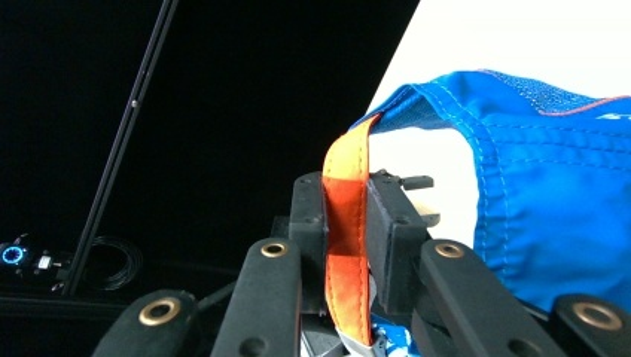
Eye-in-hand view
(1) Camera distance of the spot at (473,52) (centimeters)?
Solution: 47.8 centimeters.
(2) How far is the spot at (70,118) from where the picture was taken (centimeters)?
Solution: 99.1 centimeters.
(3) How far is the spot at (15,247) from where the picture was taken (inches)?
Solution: 41.8 inches.
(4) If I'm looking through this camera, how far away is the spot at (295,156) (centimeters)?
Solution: 137.6 centimeters.
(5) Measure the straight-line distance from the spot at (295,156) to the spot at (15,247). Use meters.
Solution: 1.010 meters.
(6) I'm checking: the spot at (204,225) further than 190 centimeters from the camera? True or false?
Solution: False.
